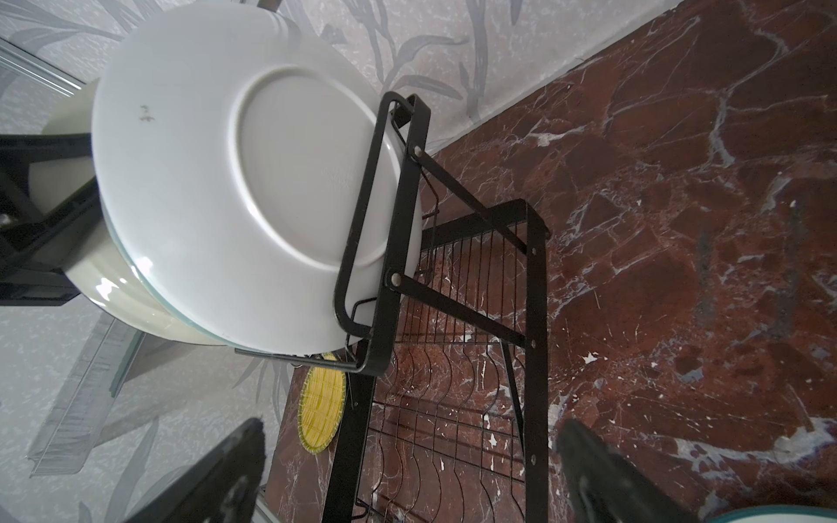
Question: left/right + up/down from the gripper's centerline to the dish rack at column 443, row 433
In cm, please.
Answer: 4 cm right, 28 cm down

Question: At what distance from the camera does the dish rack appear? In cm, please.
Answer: ~40 cm

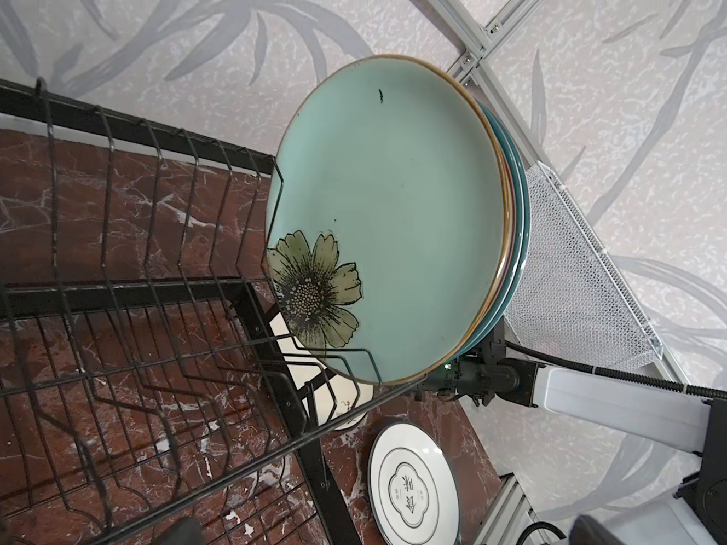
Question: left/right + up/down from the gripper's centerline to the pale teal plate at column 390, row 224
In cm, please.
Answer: 0 cm right, 3 cm up

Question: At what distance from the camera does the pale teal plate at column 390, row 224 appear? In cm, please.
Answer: ~26 cm

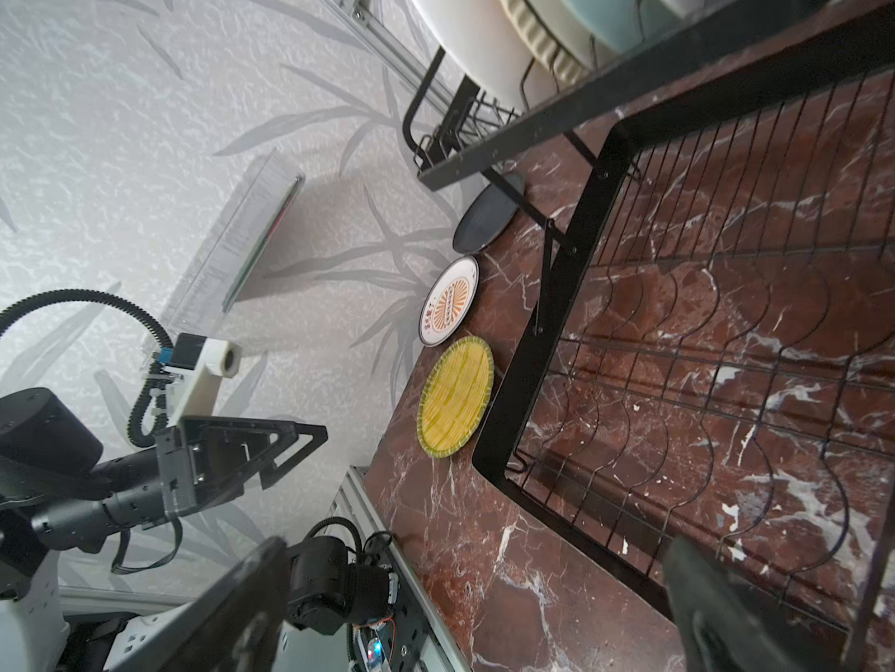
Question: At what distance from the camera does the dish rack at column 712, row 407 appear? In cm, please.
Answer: ~31 cm

